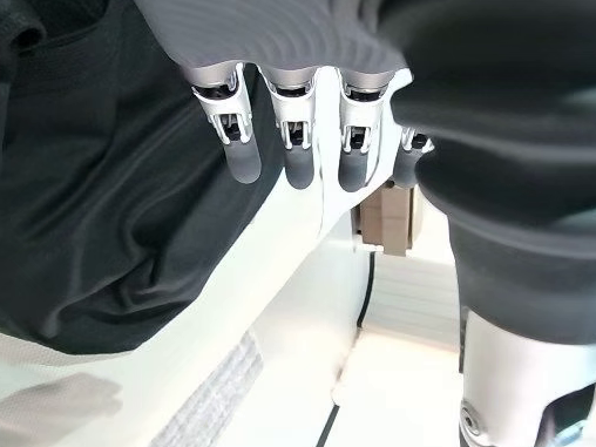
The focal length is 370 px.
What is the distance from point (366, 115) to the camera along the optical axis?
0.143 metres

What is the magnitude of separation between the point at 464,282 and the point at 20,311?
214mm

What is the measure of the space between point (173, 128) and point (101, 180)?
0.051 metres

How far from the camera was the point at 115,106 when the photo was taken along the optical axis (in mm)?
203

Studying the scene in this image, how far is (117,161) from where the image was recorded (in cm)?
21.0

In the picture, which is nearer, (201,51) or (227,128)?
(201,51)

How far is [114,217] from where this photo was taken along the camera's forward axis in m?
0.222

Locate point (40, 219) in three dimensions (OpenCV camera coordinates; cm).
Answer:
(-12.5, -0.1, 19.0)

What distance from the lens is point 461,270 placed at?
9.4cm

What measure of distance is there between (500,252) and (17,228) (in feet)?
0.674

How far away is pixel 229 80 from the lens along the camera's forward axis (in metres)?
0.112

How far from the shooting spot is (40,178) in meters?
0.185

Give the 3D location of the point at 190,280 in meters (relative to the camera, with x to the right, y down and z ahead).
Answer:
(-0.079, 0.043, 0.275)

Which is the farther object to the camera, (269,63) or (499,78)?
(269,63)

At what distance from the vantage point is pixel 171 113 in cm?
22.7

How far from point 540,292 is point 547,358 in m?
0.036

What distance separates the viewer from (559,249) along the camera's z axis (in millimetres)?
58

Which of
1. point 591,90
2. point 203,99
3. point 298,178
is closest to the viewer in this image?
point 591,90

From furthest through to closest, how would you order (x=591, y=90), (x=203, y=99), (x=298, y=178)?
1. (x=298, y=178)
2. (x=203, y=99)
3. (x=591, y=90)

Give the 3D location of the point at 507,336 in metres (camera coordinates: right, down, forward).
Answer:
(0.060, 0.032, 0.099)

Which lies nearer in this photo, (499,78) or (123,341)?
(499,78)

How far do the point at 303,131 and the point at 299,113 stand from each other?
0.014 metres

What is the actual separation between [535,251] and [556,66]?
0.031m
